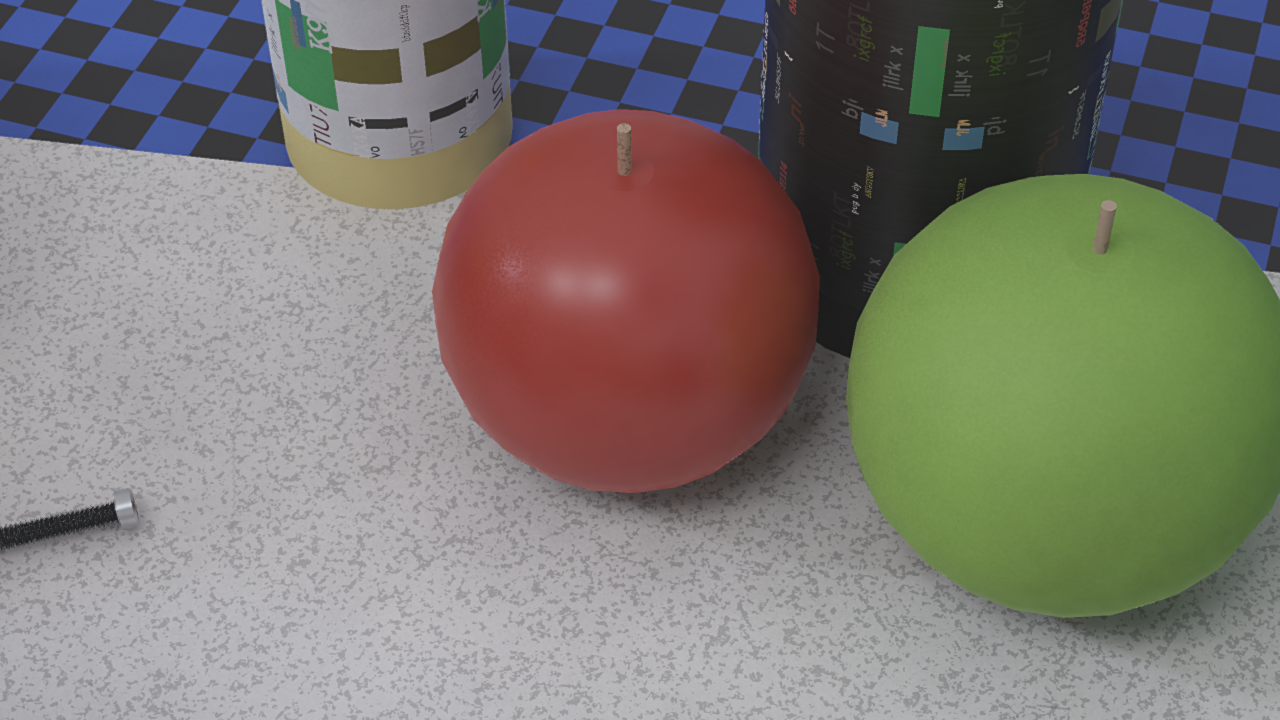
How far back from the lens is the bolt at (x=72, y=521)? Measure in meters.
0.430 m.
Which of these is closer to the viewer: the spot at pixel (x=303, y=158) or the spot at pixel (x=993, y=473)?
The spot at pixel (x=993, y=473).
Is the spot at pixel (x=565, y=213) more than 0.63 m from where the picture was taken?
No.
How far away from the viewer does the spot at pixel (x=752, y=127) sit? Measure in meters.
0.512 m.
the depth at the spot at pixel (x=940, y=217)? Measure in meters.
0.405 m.
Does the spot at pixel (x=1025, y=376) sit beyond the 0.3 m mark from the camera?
Yes.
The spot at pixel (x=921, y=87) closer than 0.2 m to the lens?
No.
